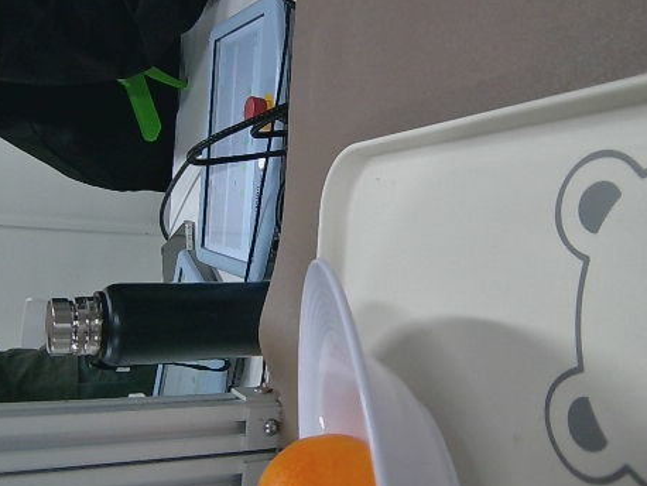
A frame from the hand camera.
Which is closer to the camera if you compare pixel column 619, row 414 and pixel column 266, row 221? pixel column 619, row 414
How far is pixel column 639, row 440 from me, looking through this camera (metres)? 0.202
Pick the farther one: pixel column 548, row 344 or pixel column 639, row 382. pixel column 548, row 344
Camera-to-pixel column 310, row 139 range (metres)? 0.424
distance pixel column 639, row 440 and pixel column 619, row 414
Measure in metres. 0.009
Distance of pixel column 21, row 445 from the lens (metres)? 0.364
